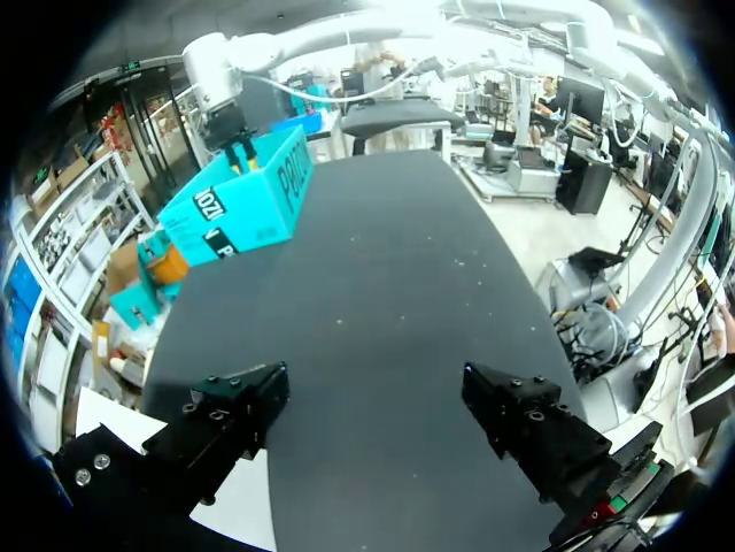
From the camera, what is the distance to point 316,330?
1.030 feet

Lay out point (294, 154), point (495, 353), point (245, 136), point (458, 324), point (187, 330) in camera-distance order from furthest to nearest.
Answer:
point (294, 154), point (245, 136), point (187, 330), point (458, 324), point (495, 353)

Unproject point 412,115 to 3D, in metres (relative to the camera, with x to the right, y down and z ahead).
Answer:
(0.230, -1.005, 1.200)

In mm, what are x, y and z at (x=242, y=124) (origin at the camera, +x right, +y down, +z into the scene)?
(-294, -352, 398)

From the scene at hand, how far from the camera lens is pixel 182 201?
1.380ft

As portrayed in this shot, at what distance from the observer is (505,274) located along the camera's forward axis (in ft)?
1.093

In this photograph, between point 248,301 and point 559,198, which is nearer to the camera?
point 248,301

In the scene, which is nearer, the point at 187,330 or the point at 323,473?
the point at 323,473

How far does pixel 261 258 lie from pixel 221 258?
121 mm

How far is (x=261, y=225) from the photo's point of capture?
0.418m

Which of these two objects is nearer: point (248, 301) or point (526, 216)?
point (248, 301)

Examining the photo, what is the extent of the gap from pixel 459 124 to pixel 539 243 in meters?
0.940

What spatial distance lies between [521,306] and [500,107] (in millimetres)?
3570

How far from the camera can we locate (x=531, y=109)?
146.2cm

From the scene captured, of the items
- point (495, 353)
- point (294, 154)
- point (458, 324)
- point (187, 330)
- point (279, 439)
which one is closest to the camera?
point (279, 439)

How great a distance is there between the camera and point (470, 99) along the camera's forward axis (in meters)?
2.796

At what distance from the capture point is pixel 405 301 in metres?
0.326

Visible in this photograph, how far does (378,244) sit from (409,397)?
0.839 ft

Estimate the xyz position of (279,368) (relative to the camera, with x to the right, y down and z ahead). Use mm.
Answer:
(-40, 36, 93)

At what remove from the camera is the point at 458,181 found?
0.541m

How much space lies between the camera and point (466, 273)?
344 mm

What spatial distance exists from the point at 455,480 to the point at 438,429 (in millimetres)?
62

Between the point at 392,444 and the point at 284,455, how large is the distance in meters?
0.122
